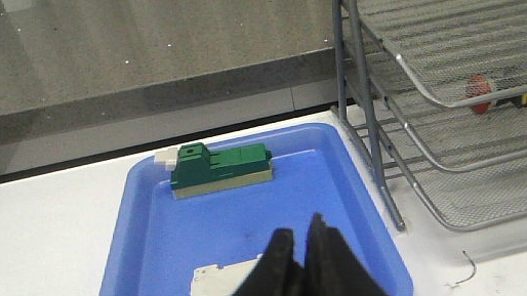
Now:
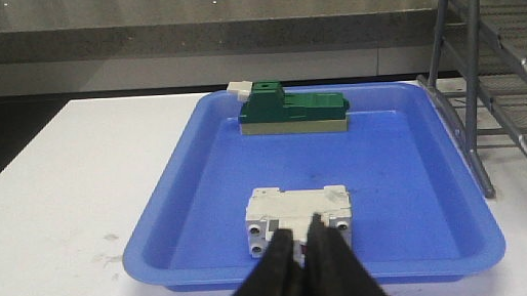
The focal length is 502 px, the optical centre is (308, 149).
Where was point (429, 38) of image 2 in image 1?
[334, 73]
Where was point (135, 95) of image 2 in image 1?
[64, 168]
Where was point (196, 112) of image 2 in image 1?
[128, 185]
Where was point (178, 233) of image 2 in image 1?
out of view
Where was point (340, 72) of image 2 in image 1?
[260, 113]
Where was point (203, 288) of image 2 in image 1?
out of view
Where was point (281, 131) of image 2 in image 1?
[212, 190]
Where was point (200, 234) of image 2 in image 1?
out of view
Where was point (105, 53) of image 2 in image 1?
[25, 135]
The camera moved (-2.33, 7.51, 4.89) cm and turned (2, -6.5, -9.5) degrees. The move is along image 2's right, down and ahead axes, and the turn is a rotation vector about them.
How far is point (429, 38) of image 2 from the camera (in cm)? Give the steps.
In image 1: (334, 73)
Lens distortion: small
With the camera's turn undone = (334, 73) rotated by (-2, 6.5, 9.5) degrees = (402, 100)
Shift in y = 100 - 38 = 62 px
Pixels from centre = 100 - 149 = -49 px
Depth = (focal length * move down - pixels from centre * move ahead) / shift = (502 * 7.51 - (-49) * 4.89) / 62 = (3770.02 - (-239.61)) / 62 = 4009.63 / 62 = 64.7 cm
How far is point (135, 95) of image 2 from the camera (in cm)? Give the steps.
In image 1: (64, 168)
Lens distortion: small
With the camera's turn undone = (64, 168) rotated by (-2, 6.5, 9.5) degrees = (129, 150)
Shift in y = 150 - 95 = 55 px
Pixels from centre = 150 - 149 = 1 px
Depth = (focal length * move down - pixels from centre * move ahead) / shift = (502 * 7.51 - 1 * 4.89) / 55 = (3770.02 - 4.89) / 55 = 3765.13 / 55 = 68.5 cm
